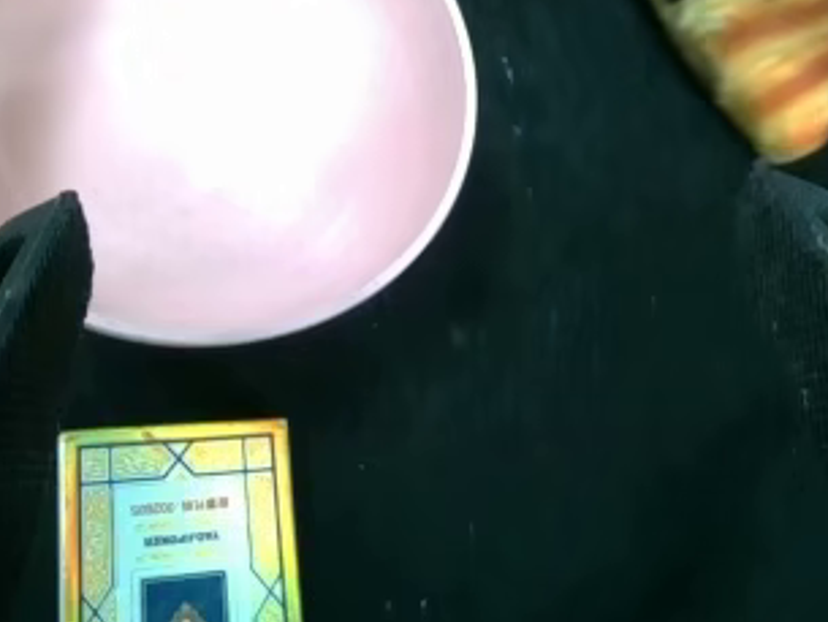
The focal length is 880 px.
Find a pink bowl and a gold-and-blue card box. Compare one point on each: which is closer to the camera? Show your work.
Pink bowl: pixel (169, 33), depth: about 27.8 cm
Gold-and-blue card box: pixel (180, 604), depth: about 22.1 cm
Depths: 22.1 < 27.8
Closer: gold-and-blue card box
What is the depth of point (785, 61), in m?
0.326
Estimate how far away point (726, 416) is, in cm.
30.1
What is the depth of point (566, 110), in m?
0.330
